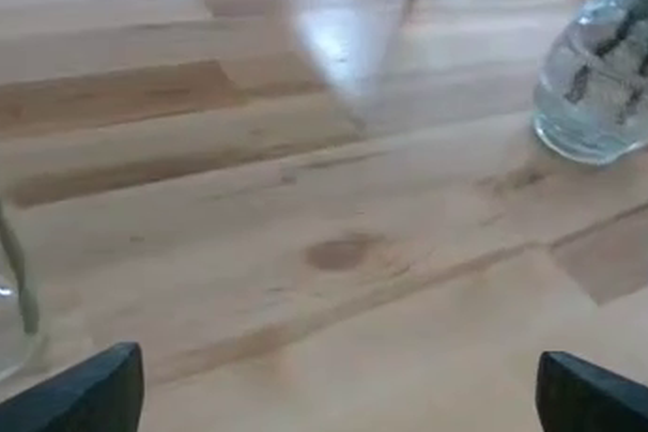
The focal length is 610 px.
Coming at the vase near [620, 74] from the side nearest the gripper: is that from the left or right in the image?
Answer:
left
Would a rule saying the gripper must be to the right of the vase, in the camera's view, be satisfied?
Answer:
no
